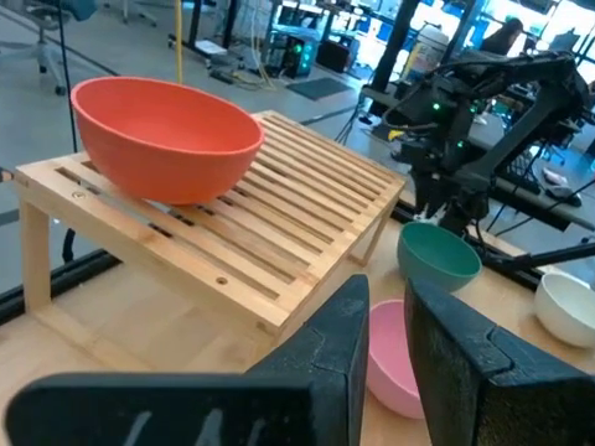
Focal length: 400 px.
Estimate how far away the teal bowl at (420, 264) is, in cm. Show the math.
Real size ~ 14.5 cm
Opposite edges: (397, 245), (480, 270)
Size in pixels = sqrt((480 - 397)**2 + (270 - 245)**2) = 87 px
Distance = focal length * real size / size in pixels = 400 * 14.5 / 87 = 66.7 cm
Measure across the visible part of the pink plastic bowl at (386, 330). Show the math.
Real size ~ 12.7 cm
Opposite edges: (378, 303), (397, 413)
Size in pixels = sqrt((397 - 378)**2 + (413 - 303)**2) = 112 px
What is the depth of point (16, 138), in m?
2.121
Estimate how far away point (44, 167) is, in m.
0.329
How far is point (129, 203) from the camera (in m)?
0.329
